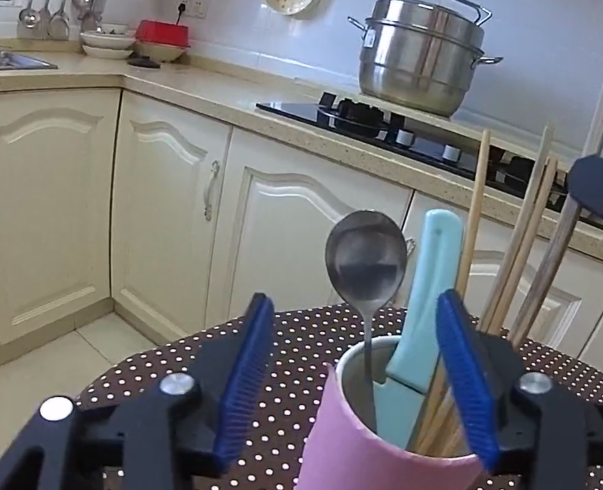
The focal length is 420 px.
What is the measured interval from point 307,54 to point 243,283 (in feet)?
2.491

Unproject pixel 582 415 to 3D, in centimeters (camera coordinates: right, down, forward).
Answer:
(5.1, 3.5, 6.2)

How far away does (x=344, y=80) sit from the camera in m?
1.203

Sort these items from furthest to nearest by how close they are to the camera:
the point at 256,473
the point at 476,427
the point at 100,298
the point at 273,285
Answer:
the point at 100,298, the point at 273,285, the point at 256,473, the point at 476,427

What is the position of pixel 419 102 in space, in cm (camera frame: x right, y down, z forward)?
(24.8, -30.2, 83.1)

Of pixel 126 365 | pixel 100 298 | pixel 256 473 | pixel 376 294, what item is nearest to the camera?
pixel 376 294

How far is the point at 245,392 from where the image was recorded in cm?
8.8

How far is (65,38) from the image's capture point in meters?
1.205

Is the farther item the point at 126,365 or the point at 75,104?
the point at 75,104

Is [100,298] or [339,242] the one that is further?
[100,298]

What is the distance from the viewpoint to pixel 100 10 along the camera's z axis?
1264 millimetres

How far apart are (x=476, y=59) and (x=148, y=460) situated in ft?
3.187

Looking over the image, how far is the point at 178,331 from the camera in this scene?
1125 mm

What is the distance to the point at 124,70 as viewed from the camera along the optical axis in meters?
1.020

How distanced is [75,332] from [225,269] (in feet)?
2.004

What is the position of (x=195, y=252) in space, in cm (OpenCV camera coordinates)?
(-25.8, 2.2, 100.4)

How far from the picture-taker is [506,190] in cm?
67.8

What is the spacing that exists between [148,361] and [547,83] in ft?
3.725

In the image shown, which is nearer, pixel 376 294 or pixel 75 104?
pixel 376 294

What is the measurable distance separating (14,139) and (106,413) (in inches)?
37.80

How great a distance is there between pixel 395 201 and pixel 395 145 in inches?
5.26

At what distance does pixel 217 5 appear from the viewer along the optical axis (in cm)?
133.3

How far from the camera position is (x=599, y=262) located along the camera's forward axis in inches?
22.10
